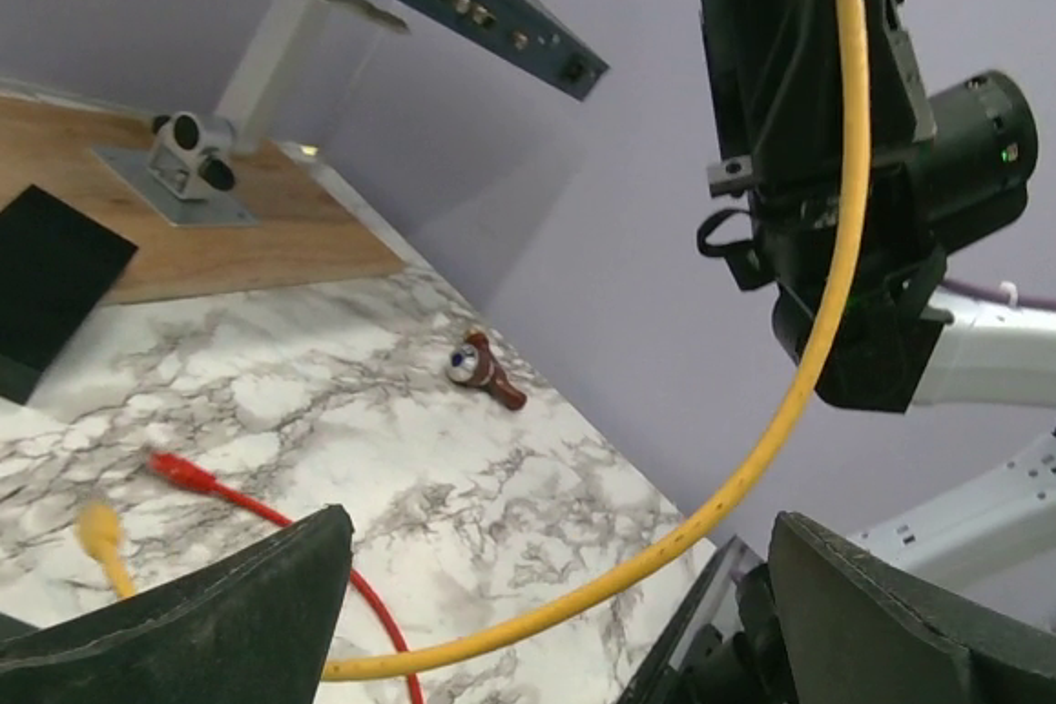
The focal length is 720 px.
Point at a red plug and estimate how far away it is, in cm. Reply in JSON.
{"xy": [168, 467], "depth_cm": 39.7}
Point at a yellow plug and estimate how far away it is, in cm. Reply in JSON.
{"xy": [99, 528], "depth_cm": 35.9}
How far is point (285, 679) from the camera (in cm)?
11.9
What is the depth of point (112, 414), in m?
0.415
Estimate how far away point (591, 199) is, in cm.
83.7
